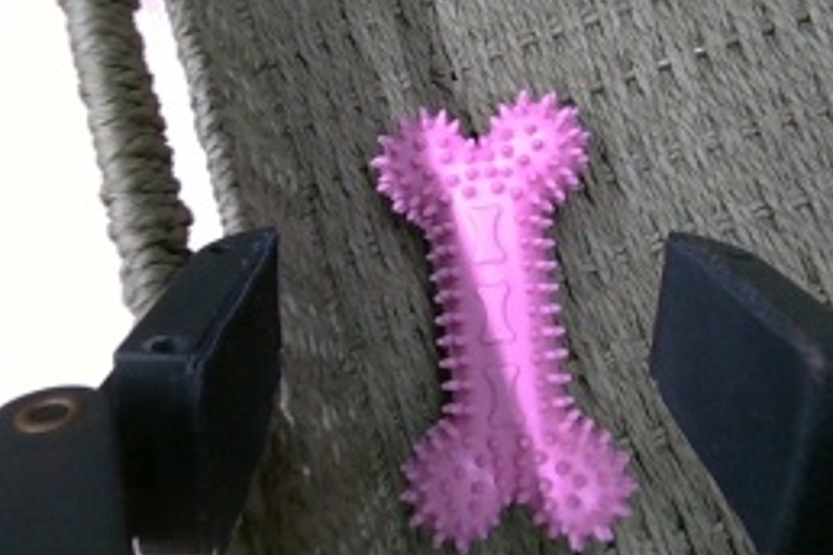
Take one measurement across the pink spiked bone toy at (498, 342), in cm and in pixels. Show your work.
True span ≈ 9.4 cm
Edges: (470, 138), (521, 502)
Apparent span = √((521 − 470)² + (502 − 138)²) = 368 px
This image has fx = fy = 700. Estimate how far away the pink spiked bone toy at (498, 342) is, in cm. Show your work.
Depth = focal length × true span ÷ apparent span = 700 × 9.4 ÷ 368 = 17.9 cm
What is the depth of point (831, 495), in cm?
7.0
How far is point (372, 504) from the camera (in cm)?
18.5
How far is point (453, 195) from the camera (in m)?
0.19
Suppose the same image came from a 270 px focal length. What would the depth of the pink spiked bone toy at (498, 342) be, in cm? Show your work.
Depth = focal length × true span ÷ apparent span = 270 × 9.4 ÷ 368 = 6.9 cm
